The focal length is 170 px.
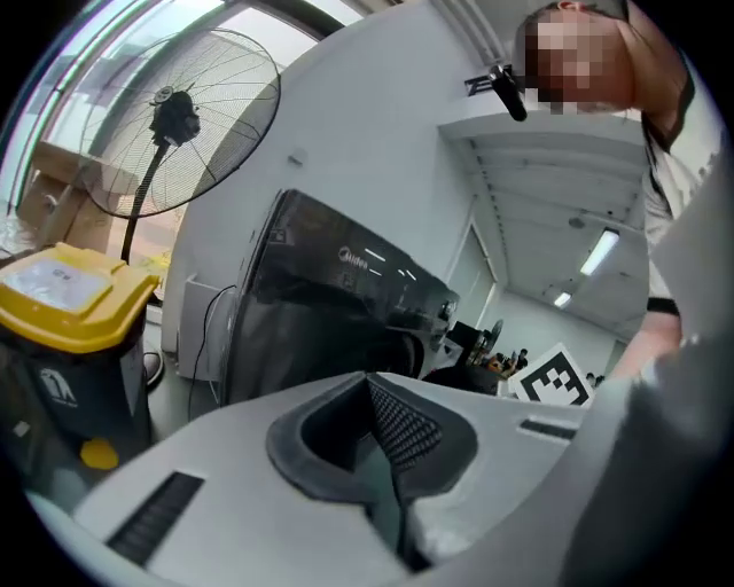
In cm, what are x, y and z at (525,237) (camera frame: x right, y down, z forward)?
(288.0, -93.4, 241.7)

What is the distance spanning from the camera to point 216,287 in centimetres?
71.6

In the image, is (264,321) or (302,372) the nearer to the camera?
(264,321)

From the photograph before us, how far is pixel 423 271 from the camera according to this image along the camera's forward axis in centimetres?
33.7

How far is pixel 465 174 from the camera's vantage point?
168.5 centimetres

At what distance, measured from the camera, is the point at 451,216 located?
1757 mm

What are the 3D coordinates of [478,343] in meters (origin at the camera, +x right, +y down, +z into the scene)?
(1.718, 0.833, 2.328)

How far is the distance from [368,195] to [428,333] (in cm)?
99.3

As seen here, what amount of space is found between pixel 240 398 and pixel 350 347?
192mm

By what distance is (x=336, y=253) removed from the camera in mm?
206

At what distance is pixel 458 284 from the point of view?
9.053 feet

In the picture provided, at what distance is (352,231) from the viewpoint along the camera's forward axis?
0.211 meters

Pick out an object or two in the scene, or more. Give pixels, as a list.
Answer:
- standing fan [185, 125]

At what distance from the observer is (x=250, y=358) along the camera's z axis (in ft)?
0.640

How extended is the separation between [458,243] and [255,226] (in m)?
2.167

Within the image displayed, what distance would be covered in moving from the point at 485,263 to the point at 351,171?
3.718 metres

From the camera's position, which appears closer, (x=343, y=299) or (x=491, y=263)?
(x=343, y=299)

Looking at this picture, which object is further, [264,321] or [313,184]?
[313,184]
